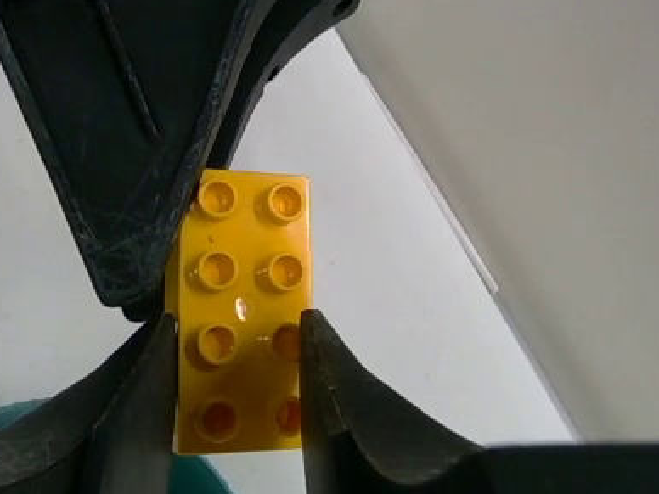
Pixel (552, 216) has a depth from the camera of 0.572 metres.
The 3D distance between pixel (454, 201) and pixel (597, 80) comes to 0.167 metres.
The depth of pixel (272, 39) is 0.183 metres.
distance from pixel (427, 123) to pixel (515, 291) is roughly 0.176 metres
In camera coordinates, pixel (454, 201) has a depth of 0.641 metres.
